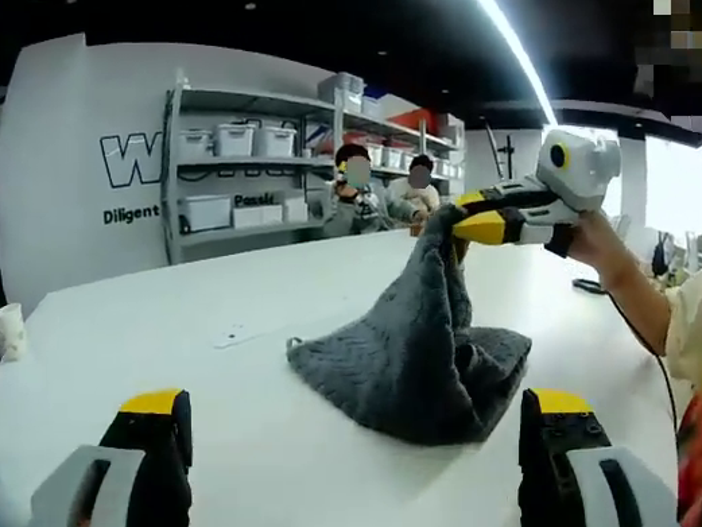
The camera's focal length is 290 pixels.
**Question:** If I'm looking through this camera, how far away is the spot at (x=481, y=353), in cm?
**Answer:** It's 23.6cm away.

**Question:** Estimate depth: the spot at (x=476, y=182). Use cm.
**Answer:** Roughly 517.3cm from the viewpoint.

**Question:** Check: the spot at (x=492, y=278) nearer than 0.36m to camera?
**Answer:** no

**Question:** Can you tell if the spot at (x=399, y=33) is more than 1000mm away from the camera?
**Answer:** yes

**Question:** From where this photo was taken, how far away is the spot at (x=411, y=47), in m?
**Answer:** The spot at (x=411, y=47) sits about 2.633m away.

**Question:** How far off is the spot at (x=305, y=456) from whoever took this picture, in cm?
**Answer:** The camera is 19.6cm from the spot at (x=305, y=456).

